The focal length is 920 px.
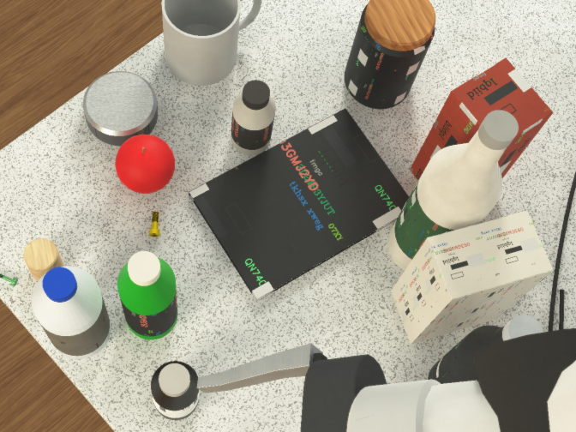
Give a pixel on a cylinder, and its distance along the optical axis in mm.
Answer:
(41, 257), 958 mm

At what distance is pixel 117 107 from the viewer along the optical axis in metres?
1.05

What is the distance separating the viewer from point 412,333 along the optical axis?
0.99 metres

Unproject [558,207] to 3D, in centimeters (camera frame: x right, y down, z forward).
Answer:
(32.2, -1.0, 109.4)

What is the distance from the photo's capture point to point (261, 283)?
1.01 meters

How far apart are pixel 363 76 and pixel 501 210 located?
0.748 feet

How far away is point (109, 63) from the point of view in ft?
6.20

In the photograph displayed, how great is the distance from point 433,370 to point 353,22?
17.88 inches

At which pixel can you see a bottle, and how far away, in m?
(253,118), 1.004 m

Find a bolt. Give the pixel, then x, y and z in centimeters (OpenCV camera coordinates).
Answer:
[154,225], at (-15.0, 1.1, 102.6)

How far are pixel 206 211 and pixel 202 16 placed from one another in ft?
0.83

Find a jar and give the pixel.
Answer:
[388,51]

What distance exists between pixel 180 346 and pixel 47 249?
6.93 inches

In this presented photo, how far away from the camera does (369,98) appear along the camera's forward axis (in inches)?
43.05

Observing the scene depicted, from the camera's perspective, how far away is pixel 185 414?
94.1cm

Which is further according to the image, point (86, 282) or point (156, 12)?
point (156, 12)

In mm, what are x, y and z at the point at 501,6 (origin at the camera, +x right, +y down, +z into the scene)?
(277, -272, 1193)

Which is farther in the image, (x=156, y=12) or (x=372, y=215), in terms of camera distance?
(x=156, y=12)

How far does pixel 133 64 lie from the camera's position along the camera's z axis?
3.644 feet

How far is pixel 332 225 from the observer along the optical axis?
1.05 m

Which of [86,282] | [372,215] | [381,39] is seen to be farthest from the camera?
[372,215]
